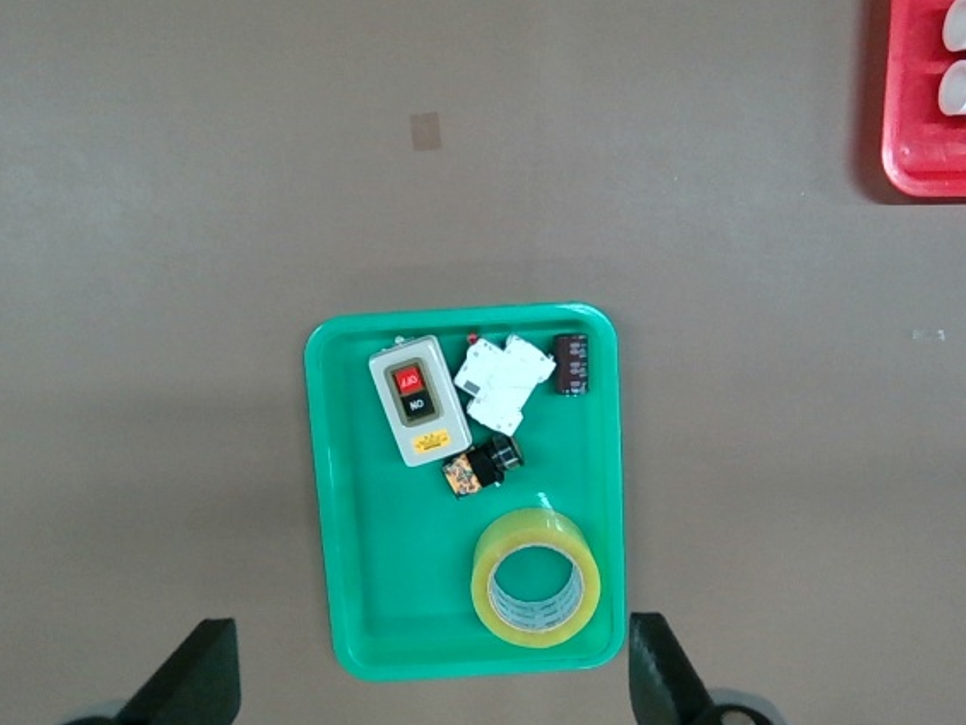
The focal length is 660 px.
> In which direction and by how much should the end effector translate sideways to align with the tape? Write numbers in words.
Right five centimetres.
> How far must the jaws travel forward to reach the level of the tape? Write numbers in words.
Forty centimetres.
